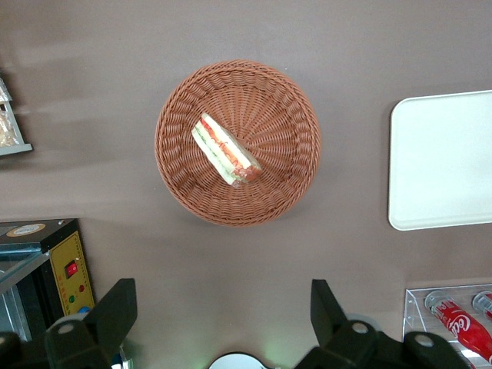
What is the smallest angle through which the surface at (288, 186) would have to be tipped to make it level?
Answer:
Approximately 53 degrees
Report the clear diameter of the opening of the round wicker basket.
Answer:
Approximately 27.3 cm
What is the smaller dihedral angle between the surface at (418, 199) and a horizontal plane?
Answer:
Approximately 0 degrees
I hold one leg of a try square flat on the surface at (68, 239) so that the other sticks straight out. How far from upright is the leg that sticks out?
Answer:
Approximately 88 degrees
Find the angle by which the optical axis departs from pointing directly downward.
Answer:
Approximately 14 degrees
